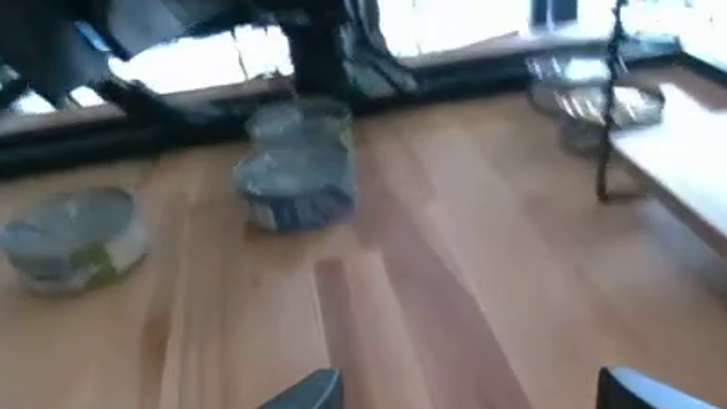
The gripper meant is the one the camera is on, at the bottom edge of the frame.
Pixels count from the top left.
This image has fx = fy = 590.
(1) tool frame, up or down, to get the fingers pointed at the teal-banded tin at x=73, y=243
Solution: down
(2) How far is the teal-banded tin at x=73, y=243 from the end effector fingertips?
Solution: 13.5 inches
